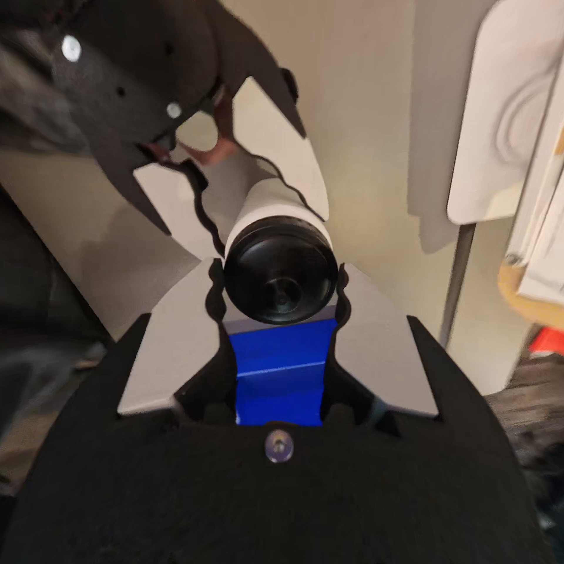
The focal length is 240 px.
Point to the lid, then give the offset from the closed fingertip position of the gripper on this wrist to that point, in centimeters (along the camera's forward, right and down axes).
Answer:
(279,287), offset (-1.9, -0.1, 1.3)

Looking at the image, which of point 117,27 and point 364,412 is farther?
point 117,27

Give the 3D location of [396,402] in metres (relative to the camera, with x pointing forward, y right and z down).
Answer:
(0.061, 0.030, 0.031)

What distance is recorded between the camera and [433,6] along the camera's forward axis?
0.234 m

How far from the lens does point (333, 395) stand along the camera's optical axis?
75mm

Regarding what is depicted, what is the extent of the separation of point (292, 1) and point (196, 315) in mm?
315

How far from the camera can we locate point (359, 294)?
10.0 cm

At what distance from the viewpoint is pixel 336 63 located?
251 millimetres

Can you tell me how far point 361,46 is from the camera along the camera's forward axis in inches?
9.66

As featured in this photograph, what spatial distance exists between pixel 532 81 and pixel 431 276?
0.823 ft

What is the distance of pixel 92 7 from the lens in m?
0.096

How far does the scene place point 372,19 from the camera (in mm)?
236

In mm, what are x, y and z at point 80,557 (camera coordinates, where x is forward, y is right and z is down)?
(36, -31, 42)

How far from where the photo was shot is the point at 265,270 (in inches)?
4.85

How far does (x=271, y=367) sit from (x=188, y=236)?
9.08 inches

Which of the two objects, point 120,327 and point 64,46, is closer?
point 64,46

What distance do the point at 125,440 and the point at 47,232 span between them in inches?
15.38
